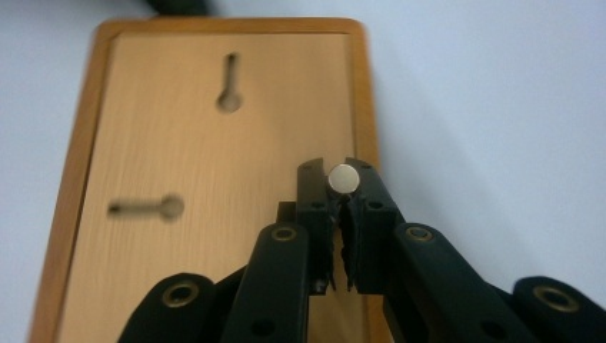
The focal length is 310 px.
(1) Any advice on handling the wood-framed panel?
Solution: Hold it by the raised wooden border and avoid scraping the flat face with the jaws.
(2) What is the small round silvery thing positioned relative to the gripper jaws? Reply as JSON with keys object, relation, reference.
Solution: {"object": "small round silvery piece", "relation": "between the tips of", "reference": "black gripper jaws"}
(3) What's the camera's distance to the spot at (116, 117)?
Solution: I'd estimate 0.106 m.
(4) camera to the spot at (343, 176) distance pls
Solution: About 0.086 m.
(5) At what distance from the camera does the spot at (55, 106) appear?
Solution: It's 0.146 m away.
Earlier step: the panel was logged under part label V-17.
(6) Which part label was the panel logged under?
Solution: The panel was logged under part label V-17.
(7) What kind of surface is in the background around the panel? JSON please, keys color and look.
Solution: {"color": "pale bluish white", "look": "plain and smooth"}
